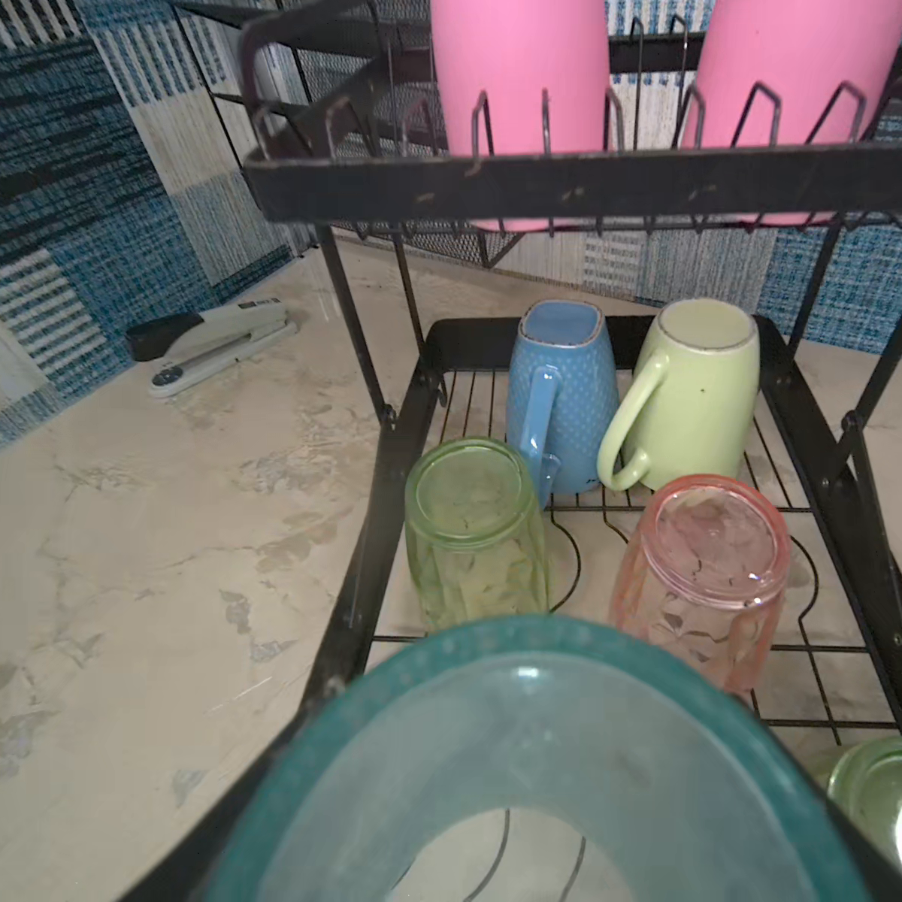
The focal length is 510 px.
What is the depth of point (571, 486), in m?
0.344
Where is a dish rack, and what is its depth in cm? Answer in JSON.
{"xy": [348, 164], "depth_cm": 15.7}
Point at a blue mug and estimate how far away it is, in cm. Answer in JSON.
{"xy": [564, 370], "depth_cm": 29.9}
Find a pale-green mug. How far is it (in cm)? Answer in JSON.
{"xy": [679, 427], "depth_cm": 31.4}
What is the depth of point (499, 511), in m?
0.246
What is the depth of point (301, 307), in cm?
61.1
